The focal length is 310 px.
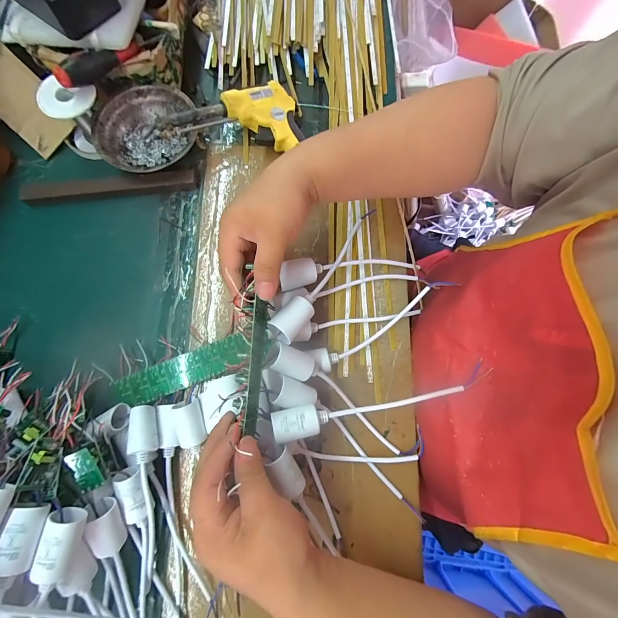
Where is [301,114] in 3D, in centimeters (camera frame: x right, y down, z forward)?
(-1.0, -26.5, 42.6)

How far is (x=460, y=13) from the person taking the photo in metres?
0.863

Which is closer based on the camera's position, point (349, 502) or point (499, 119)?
point (499, 119)

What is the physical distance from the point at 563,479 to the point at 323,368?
0.207 metres

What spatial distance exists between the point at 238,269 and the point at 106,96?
0.343m

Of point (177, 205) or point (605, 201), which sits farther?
point (177, 205)

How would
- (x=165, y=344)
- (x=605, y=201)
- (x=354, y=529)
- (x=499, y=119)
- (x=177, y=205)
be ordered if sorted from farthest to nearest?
(x=177, y=205) → (x=165, y=344) → (x=354, y=529) → (x=499, y=119) → (x=605, y=201)

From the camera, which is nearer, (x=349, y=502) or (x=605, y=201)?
(x=605, y=201)

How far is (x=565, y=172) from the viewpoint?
0.253 metres

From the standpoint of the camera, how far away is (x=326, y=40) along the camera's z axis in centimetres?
43.0

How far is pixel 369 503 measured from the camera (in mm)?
341

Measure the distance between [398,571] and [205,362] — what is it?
29.3 centimetres

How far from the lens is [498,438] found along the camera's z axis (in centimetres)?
25.5

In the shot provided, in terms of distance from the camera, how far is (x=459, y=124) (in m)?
0.275

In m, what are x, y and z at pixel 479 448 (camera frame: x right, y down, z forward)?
(0.147, 0.121, 0.271)

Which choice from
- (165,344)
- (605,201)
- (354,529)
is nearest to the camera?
(605,201)

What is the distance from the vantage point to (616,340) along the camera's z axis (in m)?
0.183

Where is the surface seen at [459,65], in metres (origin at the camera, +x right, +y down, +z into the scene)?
(0.416, -0.674, 0.868)

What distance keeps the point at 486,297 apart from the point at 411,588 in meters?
0.266

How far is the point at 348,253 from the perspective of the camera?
1.260ft

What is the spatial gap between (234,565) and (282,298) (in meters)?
0.223

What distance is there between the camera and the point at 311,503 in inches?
12.93

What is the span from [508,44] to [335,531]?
1.209 meters
